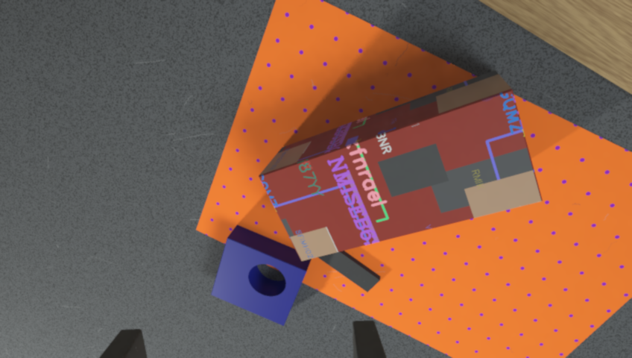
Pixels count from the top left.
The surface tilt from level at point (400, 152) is 0 degrees.
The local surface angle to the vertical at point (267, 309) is 90 degrees.
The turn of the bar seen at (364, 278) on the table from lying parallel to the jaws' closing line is 37 degrees.
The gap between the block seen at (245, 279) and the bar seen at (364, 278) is 7 millimetres.
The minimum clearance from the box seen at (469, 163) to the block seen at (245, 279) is 37 millimetres.
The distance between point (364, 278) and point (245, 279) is 110 millimetres.
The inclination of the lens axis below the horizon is 62 degrees.
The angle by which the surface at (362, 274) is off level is 1 degree.
